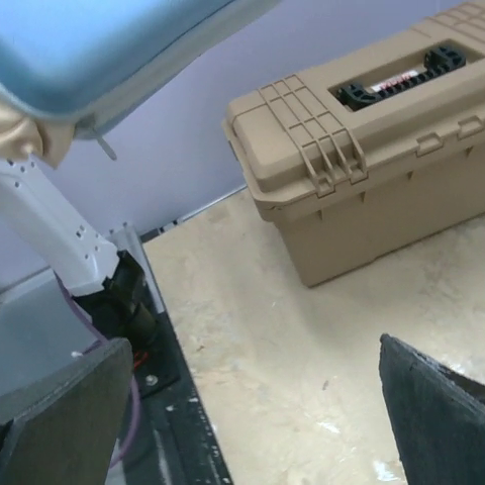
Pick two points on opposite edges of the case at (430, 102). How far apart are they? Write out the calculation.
Actual size ≈ 26.2 cm
Edges: (402, 33), (476, 214)
Size in the image = √((476 − 402)² + (214 − 33)²) = 196 px
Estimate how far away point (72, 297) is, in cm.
54.2
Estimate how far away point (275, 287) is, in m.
0.620
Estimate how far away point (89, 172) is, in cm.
78.1
